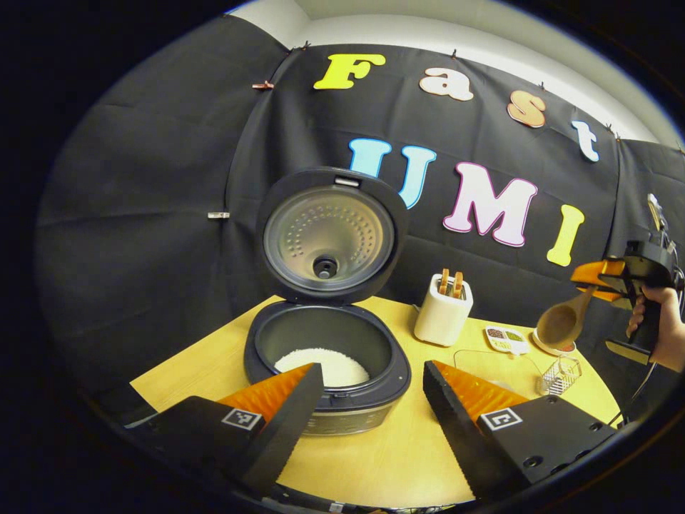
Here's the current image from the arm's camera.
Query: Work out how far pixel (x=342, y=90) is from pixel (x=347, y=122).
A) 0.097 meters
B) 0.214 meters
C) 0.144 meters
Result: B)
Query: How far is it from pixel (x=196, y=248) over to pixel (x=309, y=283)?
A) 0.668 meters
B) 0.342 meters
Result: A)
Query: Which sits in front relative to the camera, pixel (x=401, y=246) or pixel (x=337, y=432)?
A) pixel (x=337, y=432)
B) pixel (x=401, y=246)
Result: A)
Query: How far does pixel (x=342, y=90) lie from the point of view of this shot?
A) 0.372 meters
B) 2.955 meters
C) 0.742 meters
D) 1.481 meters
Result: C)
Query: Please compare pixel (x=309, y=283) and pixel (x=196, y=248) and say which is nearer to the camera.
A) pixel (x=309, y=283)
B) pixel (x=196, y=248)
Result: A)
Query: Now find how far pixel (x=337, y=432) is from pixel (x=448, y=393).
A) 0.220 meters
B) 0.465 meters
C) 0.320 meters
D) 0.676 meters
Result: A)
